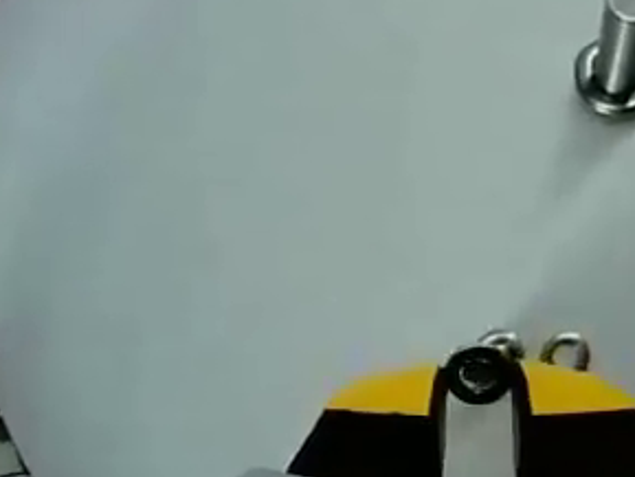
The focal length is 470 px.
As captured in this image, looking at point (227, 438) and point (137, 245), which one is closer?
point (227, 438)

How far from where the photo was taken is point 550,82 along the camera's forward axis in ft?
0.578

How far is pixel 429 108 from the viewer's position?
201 millimetres

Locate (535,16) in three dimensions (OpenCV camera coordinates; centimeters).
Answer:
(9.9, -10.6, 18.4)

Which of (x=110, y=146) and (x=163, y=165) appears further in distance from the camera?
(x=110, y=146)

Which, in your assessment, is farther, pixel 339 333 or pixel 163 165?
pixel 163 165

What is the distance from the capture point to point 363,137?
215 millimetres

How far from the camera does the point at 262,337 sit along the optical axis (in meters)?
0.223

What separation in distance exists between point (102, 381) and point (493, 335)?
0.248m

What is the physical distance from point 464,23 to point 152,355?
249 millimetres

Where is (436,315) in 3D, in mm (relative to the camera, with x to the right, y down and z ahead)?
(47, 32, 185)

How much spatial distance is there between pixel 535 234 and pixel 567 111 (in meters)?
0.056

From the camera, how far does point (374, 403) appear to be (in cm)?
9.1

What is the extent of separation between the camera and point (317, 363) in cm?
20.7

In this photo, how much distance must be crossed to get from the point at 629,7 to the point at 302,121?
16.3 cm

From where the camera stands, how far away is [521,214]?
175 millimetres

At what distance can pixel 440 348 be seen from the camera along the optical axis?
0.599 ft

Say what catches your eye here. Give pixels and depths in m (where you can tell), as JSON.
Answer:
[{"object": "small shiny metal ring washer", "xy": [480, 374]}, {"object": "polished steel cylindrical stud", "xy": [625, 36], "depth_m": 0.115}, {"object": "white matte desk", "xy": [288, 64], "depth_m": 0.245}]
